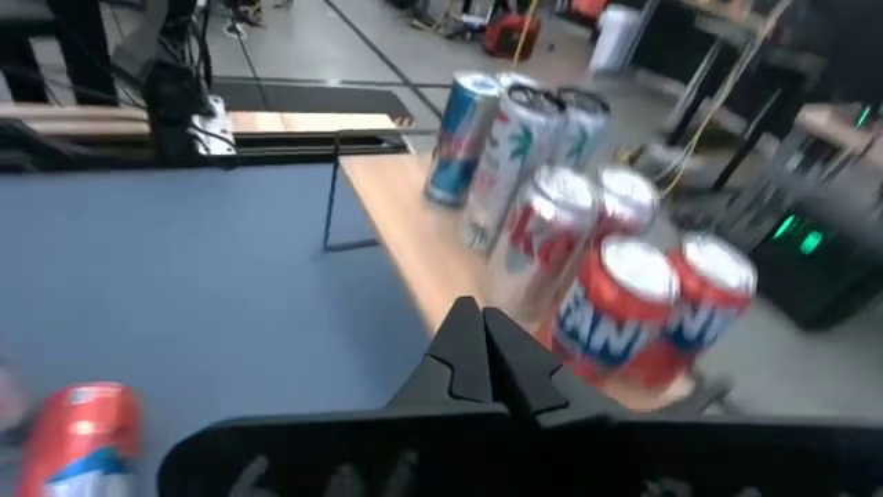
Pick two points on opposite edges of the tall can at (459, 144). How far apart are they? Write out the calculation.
Actual size: about 13.9 cm
Edges: (442, 203), (482, 73)
Apparent size = sqrt((482 - 442)^2 + (203 - 73)^2) = 136 px
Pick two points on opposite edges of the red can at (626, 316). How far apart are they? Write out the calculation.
Actual size: about 6.4 cm
Edges: (572, 283), (658, 336)
Apparent size = sqrt((658 - 572)^2 + (336 - 283)^2) = 101 px
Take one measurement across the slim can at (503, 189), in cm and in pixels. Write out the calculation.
Actual size: about 16.0 cm
Edges: (483, 253), (537, 90)
Apparent size = sqrt((537 - 483)^2 + (253 - 90)^2) = 172 px
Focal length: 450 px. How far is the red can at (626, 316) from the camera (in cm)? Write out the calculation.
Distance = focal length * actual size / apparent size = 450 * 6.4 / 101 = 28.5 cm
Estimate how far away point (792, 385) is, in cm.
178.6
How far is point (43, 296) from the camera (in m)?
0.458
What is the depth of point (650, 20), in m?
3.935
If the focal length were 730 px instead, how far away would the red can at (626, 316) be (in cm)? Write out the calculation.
Distance = focal length * actual size / apparent size = 730 * 6.4 / 101 = 46.3 cm
